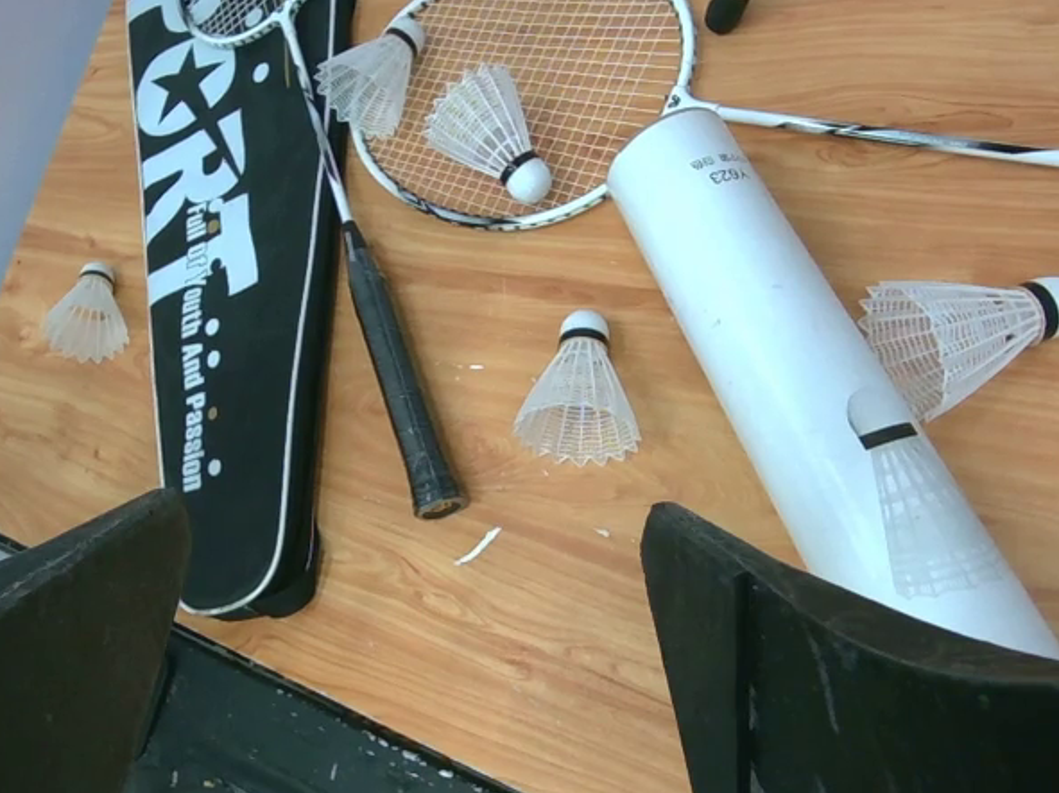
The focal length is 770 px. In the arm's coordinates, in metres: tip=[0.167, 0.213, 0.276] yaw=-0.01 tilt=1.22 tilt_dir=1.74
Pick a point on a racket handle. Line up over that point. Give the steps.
Racket handle: pixel (430, 477)
Spot straight below the gripper: (679, 598)
Error right in the image ≈ -0.124 m
Error up in the image ≈ 0.068 m
Image right, in the arm's axes = (cos(yaw), sin(yaw)) = (cos(-0.01), sin(-0.01)) = (1.000, -0.010)
Image up, in the arm's axes = (-sin(yaw), cos(yaw)) = (0.010, 1.000)
Move = error right × image right + error up × image up = -0.124 × (1.000, -0.010) + 0.068 × (0.010, 1.000) = (-0.123, 0.069) m
Goal = tip + move = (0.167, 0.213) + (-0.123, 0.069) = (0.044, 0.282) m
Distance to move = √((-0.123)² + 0.069²) = 0.141 m
Lined up to begin with (within 0.02 m)? 0.141 ≥ 0.02, so no
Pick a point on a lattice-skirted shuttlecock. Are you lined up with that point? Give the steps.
Lattice-skirted shuttlecock: pixel (574, 423)
Spot straight below the gripper: (679, 598)
Error right in the image ≈ -0.038 m
Error up in the image ≈ 0.085 m
Image right, in the arm's axes = (cos(yaw), sin(yaw)) = (cos(-0.01), sin(-0.01)) = (1.000, -0.010)
Image up, in the arm's axes = (-sin(yaw), cos(yaw)) = (0.010, 1.000)
Move = error right × image right + error up × image up = -0.038 × (1.000, -0.010) + 0.085 × (0.010, 1.000) = (-0.037, 0.085) m
Goal = tip + move = (0.167, 0.213) + (-0.037, 0.085) = (0.130, 0.298) m
Distance to move = √((-0.037)² + 0.085²) = 0.093 m
Lined up (within 0.02 m)? 0.093 ≥ 0.02, so no
